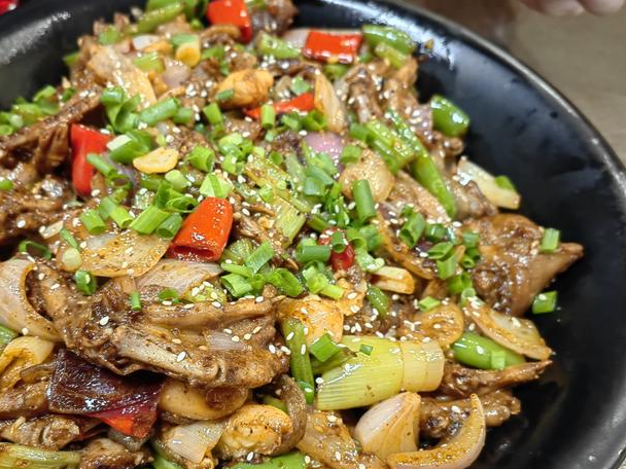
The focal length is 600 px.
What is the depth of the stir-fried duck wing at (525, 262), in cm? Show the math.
Opposite edges: (479, 253), (583, 253)
Actual size ~ 4.2 cm
Size in the image = 583 - 479 = 104 px
Distance from the camera = focal length * actual size / size in the image = 600 * 4.2 / 104 = 24.2 cm
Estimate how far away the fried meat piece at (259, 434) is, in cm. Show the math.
Opposite edges: (221, 433), (292, 432)
Actual size ~ 2.5 cm
Size in the image = sqrt((292 - 221)**2 + (433 - 432)**2) = 71 px
Distance from the camera = focal length * actual size / size in the image = 600 * 2.5 / 71 = 21.1 cm
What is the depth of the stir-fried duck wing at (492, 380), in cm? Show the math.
Opposite edges: (443, 376), (541, 374)
Actual size ~ 3.6 cm
Size in the image = sqrt((541 - 443)**2 + (376 - 374)**2) = 98 px
Distance from the camera = focal length * actual size / size in the image = 600 * 3.6 / 98 = 22.0 cm
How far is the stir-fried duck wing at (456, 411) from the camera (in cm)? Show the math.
Opposite edges: (420, 420), (520, 409)
Actual size ~ 3.6 cm
Size in the image = sqrt((520 - 420)**2 + (420 - 409)**2) = 101 px
Distance from the camera = focal length * actual size / size in the image = 600 * 3.6 / 101 = 21.4 cm
